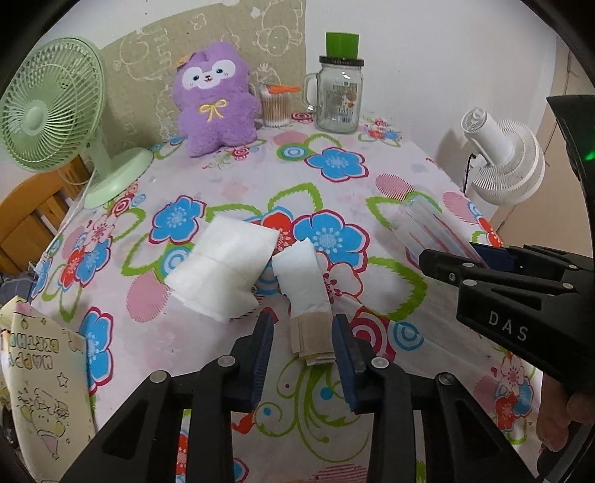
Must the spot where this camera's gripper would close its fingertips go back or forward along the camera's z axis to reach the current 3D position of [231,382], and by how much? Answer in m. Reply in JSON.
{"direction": "back", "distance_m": 0.061}

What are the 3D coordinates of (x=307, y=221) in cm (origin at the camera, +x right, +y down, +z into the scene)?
(0.8, -3.7, 22.4)

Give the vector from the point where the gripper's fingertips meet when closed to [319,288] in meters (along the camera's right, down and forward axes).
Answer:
(0.014, -0.014, 0.033)

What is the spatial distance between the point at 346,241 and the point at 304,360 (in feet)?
0.373

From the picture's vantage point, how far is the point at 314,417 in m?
0.125

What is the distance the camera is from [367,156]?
302 mm

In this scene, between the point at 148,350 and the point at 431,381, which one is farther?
the point at 148,350

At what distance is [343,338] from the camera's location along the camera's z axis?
0.095 m

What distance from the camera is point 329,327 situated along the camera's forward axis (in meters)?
0.148

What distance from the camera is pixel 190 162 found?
0.311 meters

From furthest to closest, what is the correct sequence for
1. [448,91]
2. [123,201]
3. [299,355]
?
1. [448,91]
2. [123,201]
3. [299,355]

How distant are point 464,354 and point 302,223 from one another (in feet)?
0.634

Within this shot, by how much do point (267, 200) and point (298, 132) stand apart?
192 millimetres

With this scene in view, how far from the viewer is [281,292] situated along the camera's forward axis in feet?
0.589

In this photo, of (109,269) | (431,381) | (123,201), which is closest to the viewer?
(431,381)

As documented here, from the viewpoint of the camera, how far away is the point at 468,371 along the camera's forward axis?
0.131 m

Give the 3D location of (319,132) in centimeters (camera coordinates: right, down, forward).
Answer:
(3.4, -22.3, 35.3)

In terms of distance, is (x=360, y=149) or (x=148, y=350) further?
(x=360, y=149)

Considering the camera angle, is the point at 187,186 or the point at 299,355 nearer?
the point at 299,355

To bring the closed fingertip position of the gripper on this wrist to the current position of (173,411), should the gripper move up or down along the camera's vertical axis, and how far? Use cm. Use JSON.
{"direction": "down", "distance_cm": 1.8}

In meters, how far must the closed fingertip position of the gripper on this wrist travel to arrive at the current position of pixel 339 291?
0.059

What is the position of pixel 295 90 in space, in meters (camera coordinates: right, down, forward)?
(-0.007, -0.267, 0.288)

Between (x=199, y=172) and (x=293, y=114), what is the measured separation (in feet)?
0.825

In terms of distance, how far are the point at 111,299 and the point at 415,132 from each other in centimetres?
74.2

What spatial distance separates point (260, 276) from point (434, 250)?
0.136 m

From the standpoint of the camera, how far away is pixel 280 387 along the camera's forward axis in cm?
13.8

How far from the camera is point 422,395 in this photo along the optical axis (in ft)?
0.205
